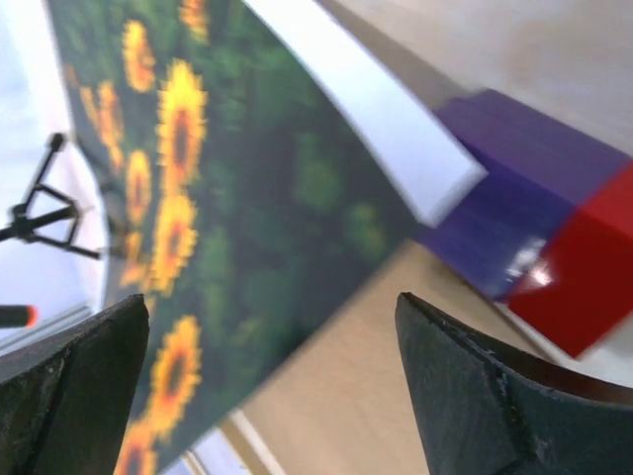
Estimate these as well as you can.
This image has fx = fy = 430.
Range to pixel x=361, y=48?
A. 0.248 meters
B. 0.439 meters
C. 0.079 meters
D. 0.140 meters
D

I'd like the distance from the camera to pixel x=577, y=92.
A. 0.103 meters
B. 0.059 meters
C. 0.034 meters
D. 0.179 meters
A

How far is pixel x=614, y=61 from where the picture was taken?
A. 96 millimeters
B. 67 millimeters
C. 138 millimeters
A

